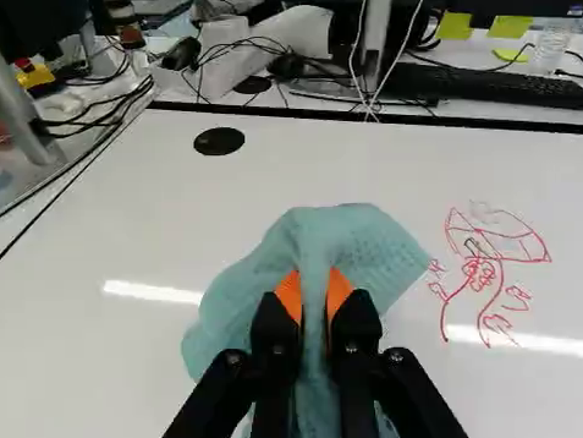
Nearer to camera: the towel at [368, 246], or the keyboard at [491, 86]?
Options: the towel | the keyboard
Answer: the towel
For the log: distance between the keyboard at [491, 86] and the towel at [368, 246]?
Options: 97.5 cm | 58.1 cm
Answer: 58.1 cm
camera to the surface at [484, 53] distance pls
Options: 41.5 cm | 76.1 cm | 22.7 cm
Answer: 76.1 cm
